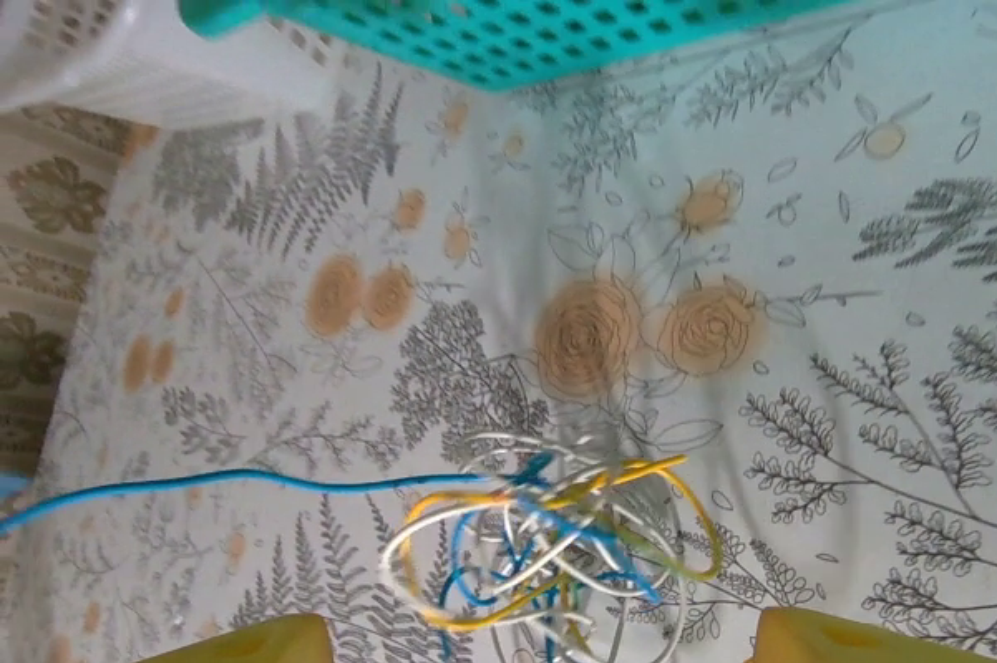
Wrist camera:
What horizontal-and-vertical displacement aligns the gripper with the white basket at (123, 58) in mm? -> 159 mm to the left / 86 mm up.
so is the teal basket at (495, 45) left of the tool tip or what -> Yes.
For this image, determine the depth of the teal basket at (495, 45). Measure in mm. -> 206 mm.
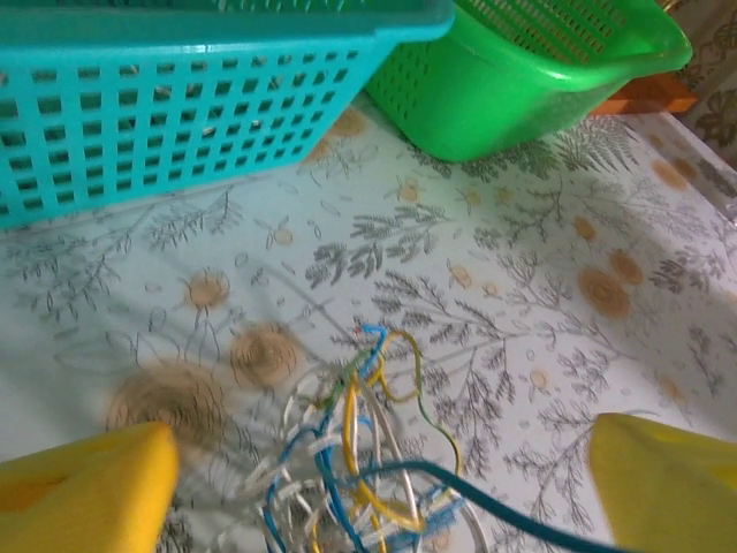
What horizontal-and-vertical displacement aligns the gripper with the green basket at (523, 68) in mm? -> 68 mm to the right / 69 mm up.
so is the teal basket at (134, 98) left of the tool tip or what -> Yes.
For this image, determine the depth of the teal basket at (134, 98). Measure in mm. -> 140 mm.
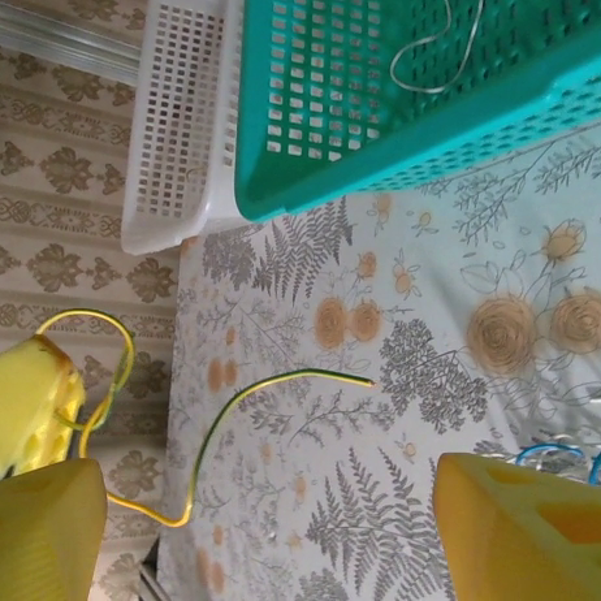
What horizontal-and-vertical displacement aligns the gripper with the teal basket at (570, 51) in mm? -> 80 mm to the right / 72 mm up.
For this image, determine the depth of the teal basket at (570, 51). Measure in mm. -> 132 mm.
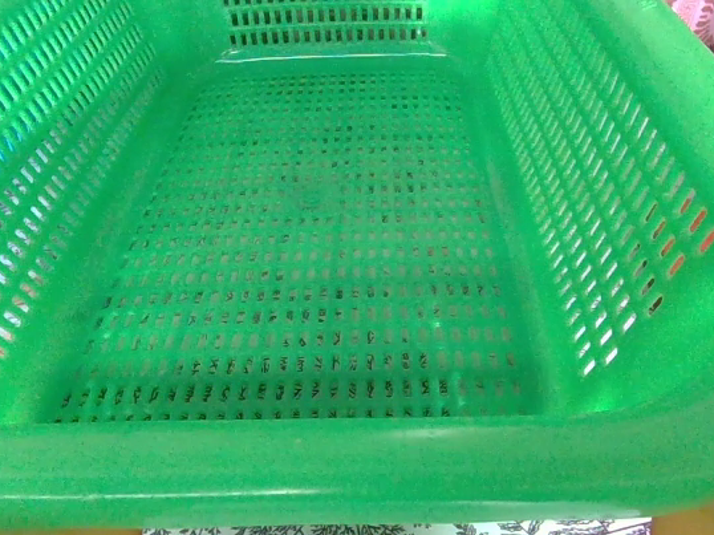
For this image, determine the depth of the green basket at (316, 259). Measure in mm. -> 233 mm.
